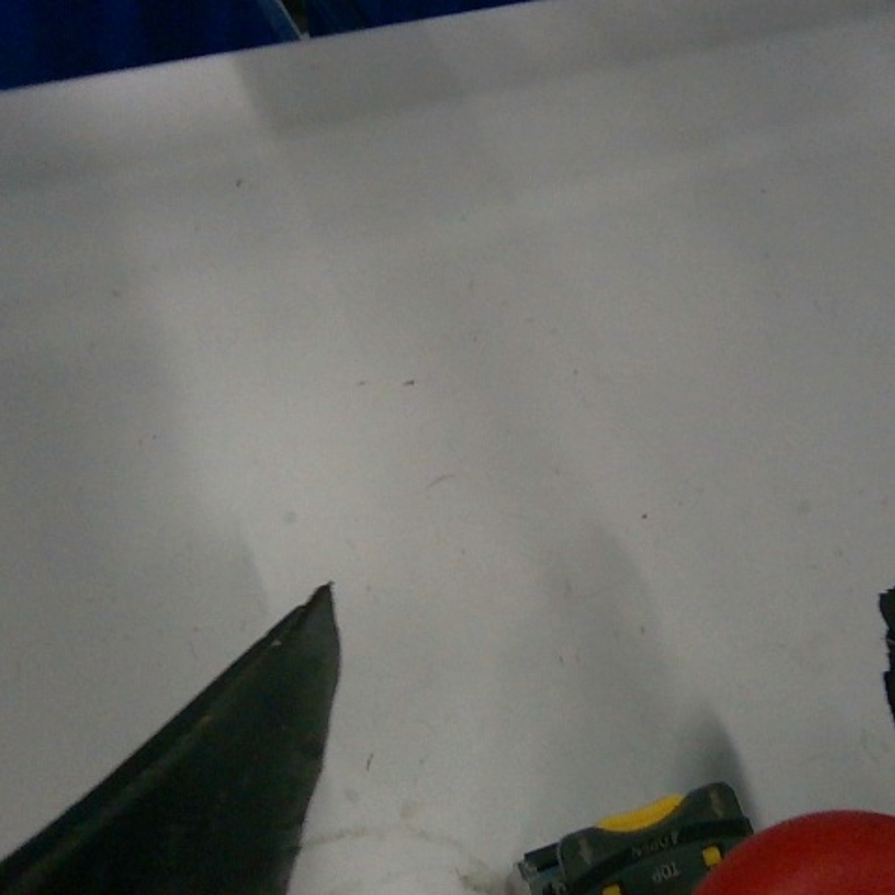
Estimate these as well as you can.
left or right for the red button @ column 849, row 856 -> right
